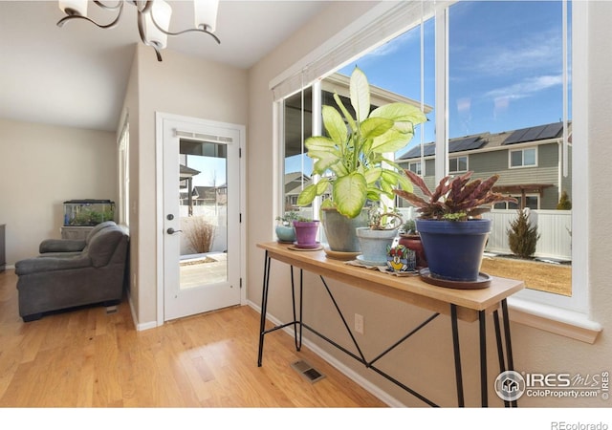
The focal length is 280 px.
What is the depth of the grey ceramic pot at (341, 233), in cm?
146.8
